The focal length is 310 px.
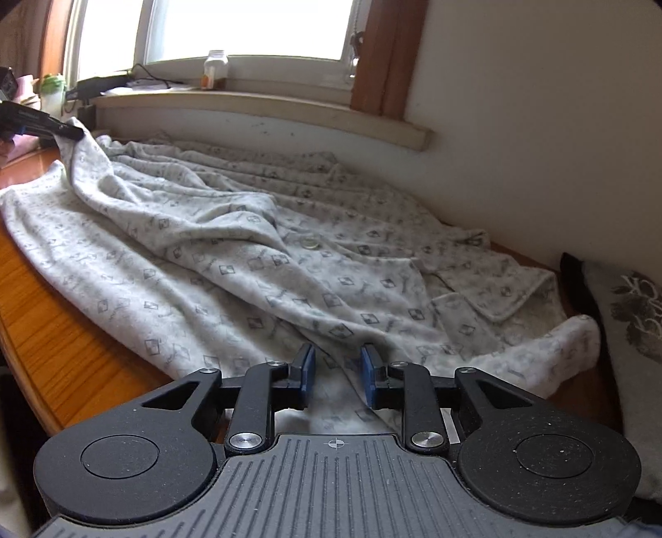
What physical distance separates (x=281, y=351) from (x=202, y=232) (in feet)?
0.357

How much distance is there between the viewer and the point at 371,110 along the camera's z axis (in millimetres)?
340

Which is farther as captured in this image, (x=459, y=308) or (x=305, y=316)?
(x=459, y=308)

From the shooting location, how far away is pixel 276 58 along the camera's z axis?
1.456 feet

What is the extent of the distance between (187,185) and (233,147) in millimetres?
170

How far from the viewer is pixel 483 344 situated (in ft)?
0.617

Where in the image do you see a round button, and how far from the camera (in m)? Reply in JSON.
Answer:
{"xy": [310, 243], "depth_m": 0.253}

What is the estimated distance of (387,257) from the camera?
0.885 ft

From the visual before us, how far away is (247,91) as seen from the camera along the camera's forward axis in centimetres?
48.7

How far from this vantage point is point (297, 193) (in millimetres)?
343

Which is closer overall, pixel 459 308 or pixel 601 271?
pixel 459 308

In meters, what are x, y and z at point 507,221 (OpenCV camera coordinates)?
(0.212, -0.071, 0.348)

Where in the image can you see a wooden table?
(70, 356)

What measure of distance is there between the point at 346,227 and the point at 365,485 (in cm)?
26.2

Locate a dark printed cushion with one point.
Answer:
(629,315)

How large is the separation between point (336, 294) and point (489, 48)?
33.4 cm

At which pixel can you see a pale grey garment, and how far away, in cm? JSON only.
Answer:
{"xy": [232, 265], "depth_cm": 19.9}

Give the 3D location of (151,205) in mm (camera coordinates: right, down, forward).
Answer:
(-199, -76, 275)

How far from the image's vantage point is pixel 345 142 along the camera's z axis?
1.258ft

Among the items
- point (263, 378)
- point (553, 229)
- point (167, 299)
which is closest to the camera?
point (263, 378)

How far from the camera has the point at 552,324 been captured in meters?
0.231
